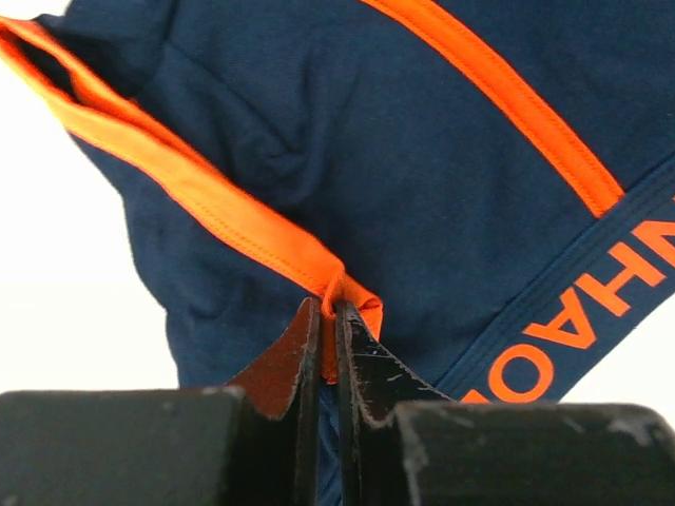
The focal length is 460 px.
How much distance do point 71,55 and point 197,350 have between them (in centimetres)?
10.6

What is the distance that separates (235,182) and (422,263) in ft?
0.22

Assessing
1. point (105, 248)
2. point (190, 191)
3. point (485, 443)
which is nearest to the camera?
point (485, 443)

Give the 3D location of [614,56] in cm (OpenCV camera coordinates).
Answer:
(7.6, -5.4, 12.5)

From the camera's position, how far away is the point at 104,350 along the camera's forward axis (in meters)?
0.20

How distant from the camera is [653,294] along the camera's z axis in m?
0.13

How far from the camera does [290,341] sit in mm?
105

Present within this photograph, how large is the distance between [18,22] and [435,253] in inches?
6.01

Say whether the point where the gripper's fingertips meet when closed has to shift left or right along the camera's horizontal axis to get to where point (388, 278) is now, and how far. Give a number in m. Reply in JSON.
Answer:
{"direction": "right", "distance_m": 0.020}

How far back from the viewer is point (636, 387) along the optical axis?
149 mm

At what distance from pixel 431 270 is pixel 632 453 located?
0.12 m

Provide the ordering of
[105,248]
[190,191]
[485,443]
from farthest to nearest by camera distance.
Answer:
1. [105,248]
2. [190,191]
3. [485,443]

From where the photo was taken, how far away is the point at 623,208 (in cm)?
13.0

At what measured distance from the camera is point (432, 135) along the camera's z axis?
142mm

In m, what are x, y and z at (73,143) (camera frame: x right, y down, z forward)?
(-0.106, -0.044, 0.179)

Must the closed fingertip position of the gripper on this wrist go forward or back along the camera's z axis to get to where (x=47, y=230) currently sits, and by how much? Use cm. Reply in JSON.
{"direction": "forward", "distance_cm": 4.1}

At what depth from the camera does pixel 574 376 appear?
142 mm

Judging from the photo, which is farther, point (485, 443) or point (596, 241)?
point (596, 241)

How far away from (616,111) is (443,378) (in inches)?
3.77

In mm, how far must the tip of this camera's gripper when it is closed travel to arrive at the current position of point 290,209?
36

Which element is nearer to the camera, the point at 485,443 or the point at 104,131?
the point at 485,443

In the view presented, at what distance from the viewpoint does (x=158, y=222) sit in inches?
6.30

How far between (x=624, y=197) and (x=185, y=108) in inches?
5.44

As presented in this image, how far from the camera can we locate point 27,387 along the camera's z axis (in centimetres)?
21.3

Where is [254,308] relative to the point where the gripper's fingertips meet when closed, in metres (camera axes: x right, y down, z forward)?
(-0.025, -0.001, 0.005)

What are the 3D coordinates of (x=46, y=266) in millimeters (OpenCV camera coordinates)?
(-127, 6, 195)
